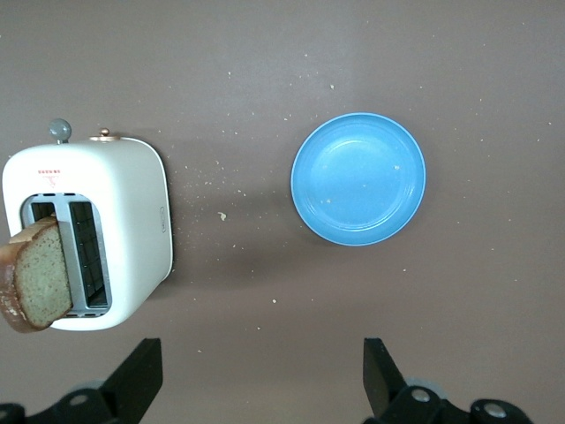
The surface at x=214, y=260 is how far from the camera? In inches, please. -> 22.0 in.
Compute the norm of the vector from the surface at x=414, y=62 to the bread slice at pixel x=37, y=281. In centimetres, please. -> 54.3 cm.
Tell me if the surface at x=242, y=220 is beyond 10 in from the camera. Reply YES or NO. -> YES.
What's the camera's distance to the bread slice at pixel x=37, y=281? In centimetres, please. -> 34.8 cm.
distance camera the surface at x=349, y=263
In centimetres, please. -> 56.2 cm.
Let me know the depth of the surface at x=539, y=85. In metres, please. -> 0.496 m.
